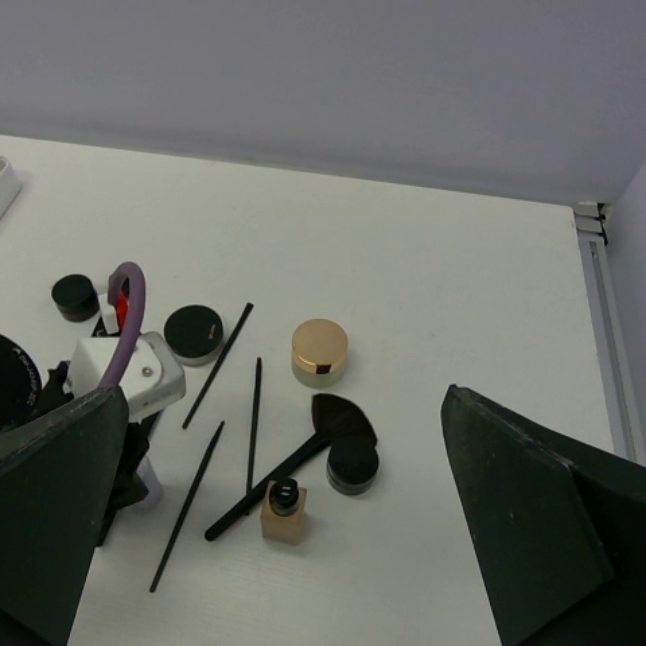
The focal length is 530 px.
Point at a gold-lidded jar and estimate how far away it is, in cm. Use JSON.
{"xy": [319, 342], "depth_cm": 52.0}
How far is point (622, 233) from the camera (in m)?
0.670
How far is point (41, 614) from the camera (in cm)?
9.9
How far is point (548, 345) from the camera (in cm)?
57.0
